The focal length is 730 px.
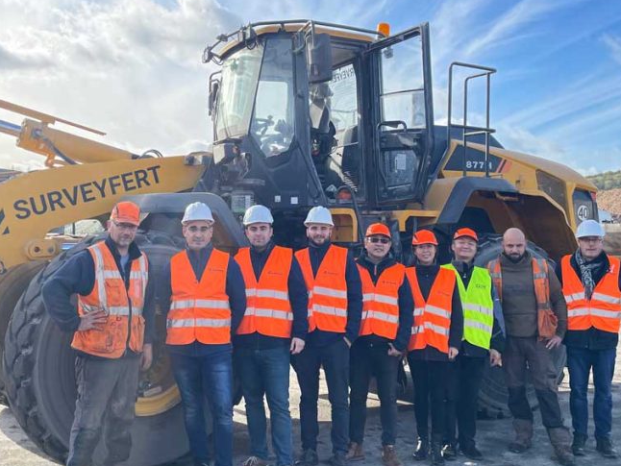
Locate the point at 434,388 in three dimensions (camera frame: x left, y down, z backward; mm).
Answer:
(-884, 1111, -5373)

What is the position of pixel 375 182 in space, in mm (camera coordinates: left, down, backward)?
(-581, -459, -6582)

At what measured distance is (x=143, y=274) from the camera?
4.42 meters

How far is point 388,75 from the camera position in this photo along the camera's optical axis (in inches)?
260

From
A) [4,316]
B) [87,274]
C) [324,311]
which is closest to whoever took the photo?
[87,274]

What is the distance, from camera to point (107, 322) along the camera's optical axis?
4.18 m

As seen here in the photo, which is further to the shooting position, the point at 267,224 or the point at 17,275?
the point at 17,275

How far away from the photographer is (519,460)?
540 centimetres

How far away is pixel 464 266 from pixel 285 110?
74.7 inches

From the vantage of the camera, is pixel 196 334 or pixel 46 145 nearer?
pixel 196 334

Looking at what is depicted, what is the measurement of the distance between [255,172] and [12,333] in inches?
92.3

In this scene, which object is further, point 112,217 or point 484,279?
point 484,279

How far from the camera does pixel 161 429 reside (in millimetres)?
4864

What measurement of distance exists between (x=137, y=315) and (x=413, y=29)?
3550mm

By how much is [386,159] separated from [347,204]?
75cm

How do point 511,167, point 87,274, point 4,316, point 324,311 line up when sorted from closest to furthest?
point 87,274 < point 324,311 < point 4,316 < point 511,167

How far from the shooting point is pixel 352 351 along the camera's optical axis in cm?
527

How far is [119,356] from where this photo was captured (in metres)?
4.23

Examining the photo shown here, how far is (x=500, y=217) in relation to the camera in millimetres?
7765

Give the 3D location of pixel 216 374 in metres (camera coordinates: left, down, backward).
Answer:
(0.58, 0.87, -4.60)

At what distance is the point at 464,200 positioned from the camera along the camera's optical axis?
255 inches

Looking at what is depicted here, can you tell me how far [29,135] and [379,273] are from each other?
286cm

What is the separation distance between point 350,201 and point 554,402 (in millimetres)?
2202
